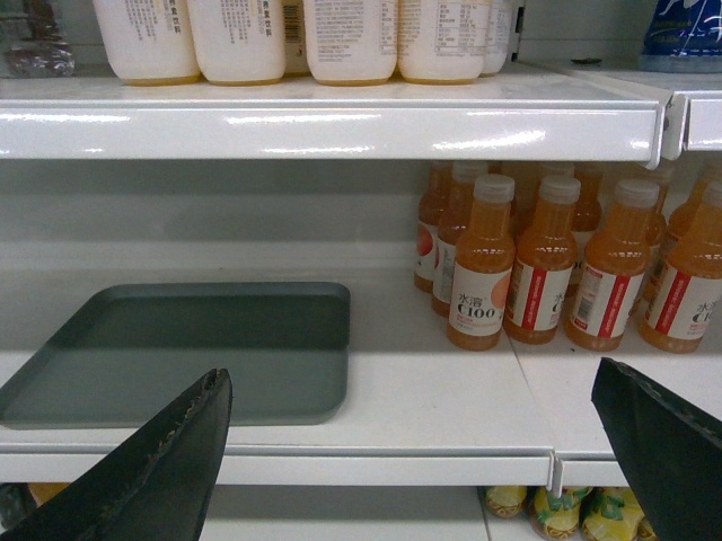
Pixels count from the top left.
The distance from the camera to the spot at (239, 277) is 66.0 cm.
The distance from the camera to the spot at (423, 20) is 29.7 cm.
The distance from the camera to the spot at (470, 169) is 50.1 cm.
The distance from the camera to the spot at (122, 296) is 62.0 cm.
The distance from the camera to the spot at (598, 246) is 48.3 cm.
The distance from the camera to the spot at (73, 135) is 25.2 cm.
